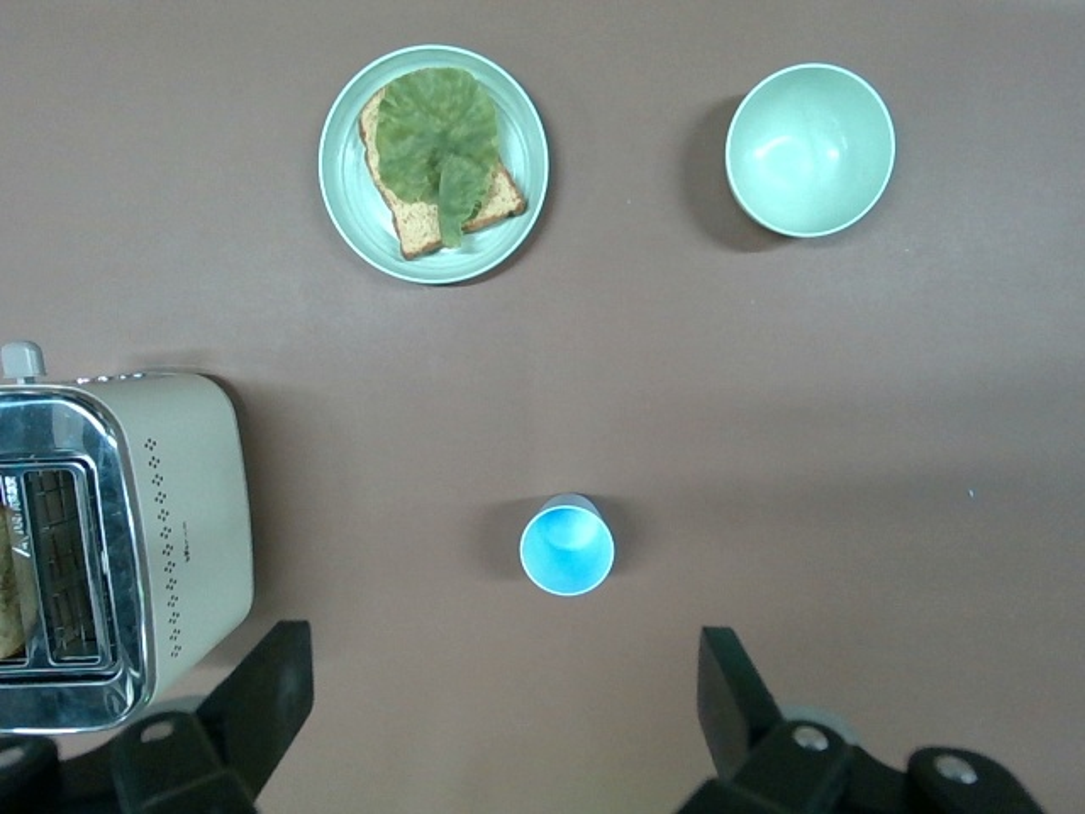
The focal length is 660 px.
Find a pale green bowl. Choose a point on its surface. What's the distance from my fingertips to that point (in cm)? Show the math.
Where the fingertips would meet: at (506, 662), depth: about 16.4 cm
Pale green bowl: at (811, 151), depth: about 56.0 cm
Forward = object depth - fingertip depth = 56.0 - 16.4 = 39.6 cm
Right of the fingertips: about 23.6 cm
Down from the fingertips: about -28.7 cm
Distance = sqrt(forward^2 + right^2 + down^2) = sqrt(39.6^2 + 23.6^2 + (-28.7)^2) = 54.3 cm
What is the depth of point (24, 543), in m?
0.456
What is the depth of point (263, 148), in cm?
58.6
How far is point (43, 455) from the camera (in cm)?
44.3
